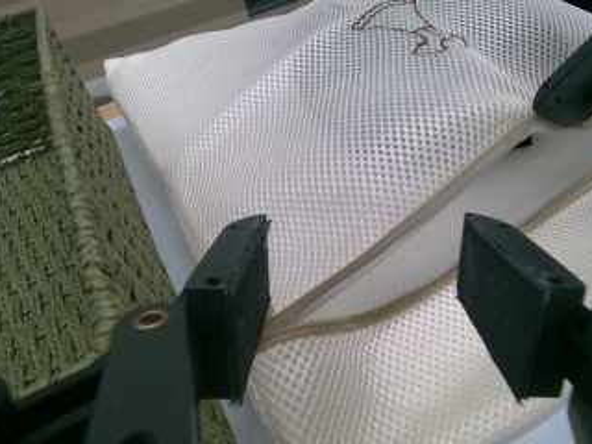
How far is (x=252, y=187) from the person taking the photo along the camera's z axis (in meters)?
0.23

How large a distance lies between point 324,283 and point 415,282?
0.196 feet

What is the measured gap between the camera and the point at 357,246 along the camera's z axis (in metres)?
0.19

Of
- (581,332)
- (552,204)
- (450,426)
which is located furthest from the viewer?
(552,204)

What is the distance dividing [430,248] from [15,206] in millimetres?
334

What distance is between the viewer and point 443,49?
24.5 cm

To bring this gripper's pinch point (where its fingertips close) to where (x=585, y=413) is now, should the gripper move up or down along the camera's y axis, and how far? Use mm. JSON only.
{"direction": "down", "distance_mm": 23}

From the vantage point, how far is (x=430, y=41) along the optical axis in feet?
0.83

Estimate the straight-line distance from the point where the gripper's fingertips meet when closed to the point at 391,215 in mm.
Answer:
87

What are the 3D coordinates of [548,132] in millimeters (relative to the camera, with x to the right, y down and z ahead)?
(135, -48, 205)

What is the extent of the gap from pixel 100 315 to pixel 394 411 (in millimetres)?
141

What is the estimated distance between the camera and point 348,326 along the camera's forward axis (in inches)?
8.23

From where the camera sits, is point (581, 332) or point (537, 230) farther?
point (537, 230)

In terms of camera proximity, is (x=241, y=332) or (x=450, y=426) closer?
(x=241, y=332)

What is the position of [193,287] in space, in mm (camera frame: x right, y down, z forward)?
(-19, 12, 75)

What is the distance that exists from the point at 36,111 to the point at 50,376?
0.27 metres

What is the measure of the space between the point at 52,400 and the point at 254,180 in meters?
0.18

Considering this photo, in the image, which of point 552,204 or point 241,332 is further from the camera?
point 552,204

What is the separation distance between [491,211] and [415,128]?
83 mm

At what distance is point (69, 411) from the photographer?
0.07 metres

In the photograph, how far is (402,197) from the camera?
0.20 metres

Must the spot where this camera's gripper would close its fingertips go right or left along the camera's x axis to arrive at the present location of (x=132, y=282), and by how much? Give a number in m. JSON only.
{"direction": "left", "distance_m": 0.078}

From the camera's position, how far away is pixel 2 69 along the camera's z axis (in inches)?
14.05

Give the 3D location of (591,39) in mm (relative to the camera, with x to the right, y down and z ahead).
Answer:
(144, -89, 185)

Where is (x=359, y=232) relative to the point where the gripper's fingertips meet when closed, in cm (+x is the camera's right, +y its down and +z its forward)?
(1.4, -0.3, 8.4)

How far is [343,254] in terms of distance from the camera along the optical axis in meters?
0.20

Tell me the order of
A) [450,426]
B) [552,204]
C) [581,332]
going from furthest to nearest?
[552,204], [450,426], [581,332]
